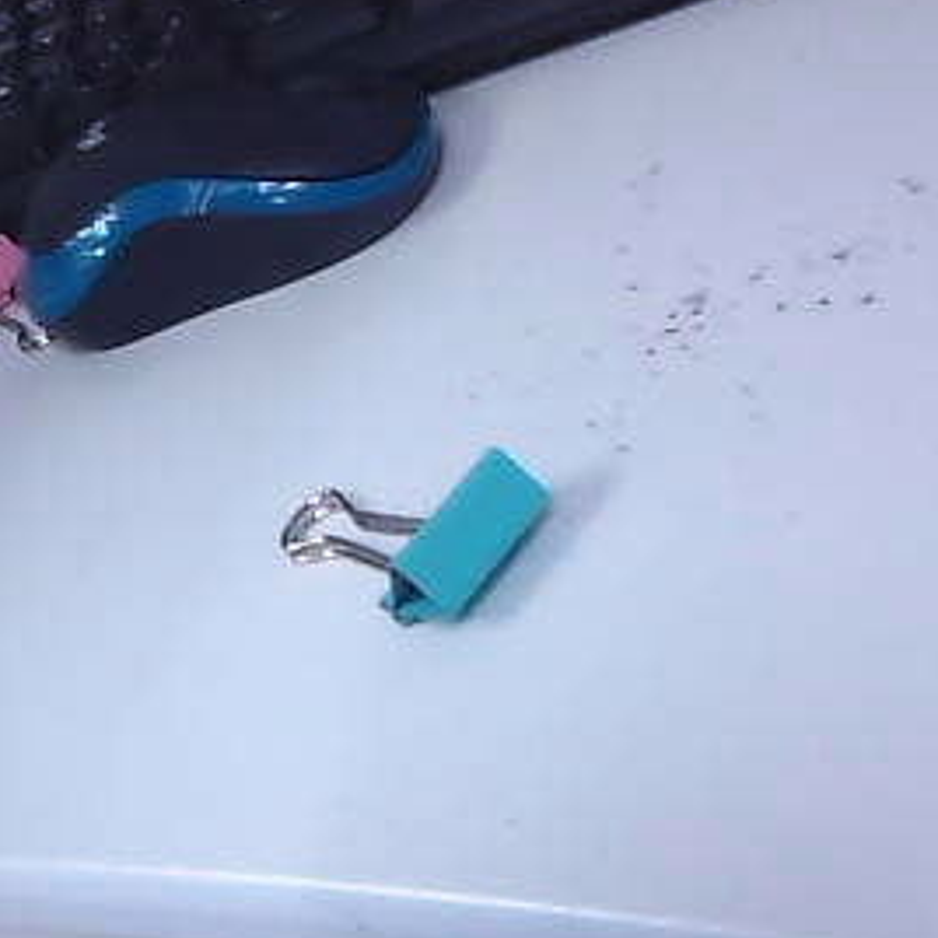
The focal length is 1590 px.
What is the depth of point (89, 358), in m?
0.359
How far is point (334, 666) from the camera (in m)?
0.242
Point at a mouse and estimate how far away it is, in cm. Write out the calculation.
Position in the image: (197, 201)
Endpoints: (26, 261), (430, 113)
Size in pixels = √((430 - 26)² + (261 - 113)²) = 430 px
Physical size ≈ 9.2 cm
Distance = focal length × physical size / size in pixels = 1590 × 9.2 / 430 = 34.0 cm
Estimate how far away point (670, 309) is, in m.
0.266
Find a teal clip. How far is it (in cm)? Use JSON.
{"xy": [463, 547], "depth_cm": 23.1}
